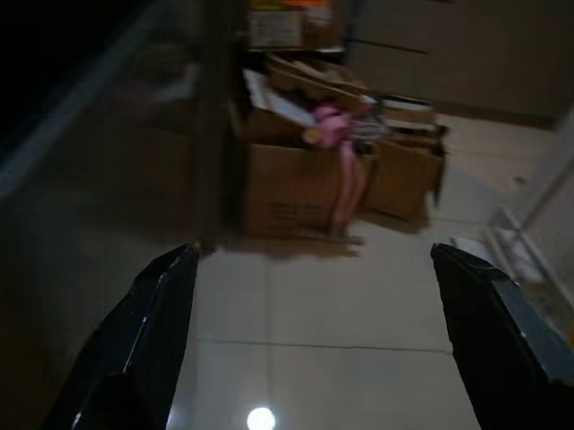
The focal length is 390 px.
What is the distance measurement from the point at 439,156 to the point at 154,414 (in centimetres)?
127.1

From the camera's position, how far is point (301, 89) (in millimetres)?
1122

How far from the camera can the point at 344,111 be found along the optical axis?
1.122 meters

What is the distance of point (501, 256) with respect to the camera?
124.1cm

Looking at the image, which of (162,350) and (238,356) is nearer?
(162,350)

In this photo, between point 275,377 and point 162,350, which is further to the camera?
point 275,377

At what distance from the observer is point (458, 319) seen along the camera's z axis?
9.1cm

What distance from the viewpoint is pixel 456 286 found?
92mm

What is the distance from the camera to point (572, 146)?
3.366 ft

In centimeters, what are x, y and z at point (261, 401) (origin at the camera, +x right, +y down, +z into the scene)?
(-5.7, 41.5, 85.1)

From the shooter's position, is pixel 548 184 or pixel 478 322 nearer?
pixel 478 322

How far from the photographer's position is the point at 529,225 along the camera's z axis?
1168 mm

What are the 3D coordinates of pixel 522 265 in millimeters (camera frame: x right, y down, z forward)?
(702, 152, 1139)

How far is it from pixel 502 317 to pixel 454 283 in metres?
0.019

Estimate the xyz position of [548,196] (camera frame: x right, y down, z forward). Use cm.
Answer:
(75.4, -5.4, 110.3)

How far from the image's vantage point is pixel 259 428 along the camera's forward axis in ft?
2.659

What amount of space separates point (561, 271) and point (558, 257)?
4.1 centimetres

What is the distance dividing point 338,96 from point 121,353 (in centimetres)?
111.5

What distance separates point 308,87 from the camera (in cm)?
111.1

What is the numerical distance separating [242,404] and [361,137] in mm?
775

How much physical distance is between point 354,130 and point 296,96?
195mm
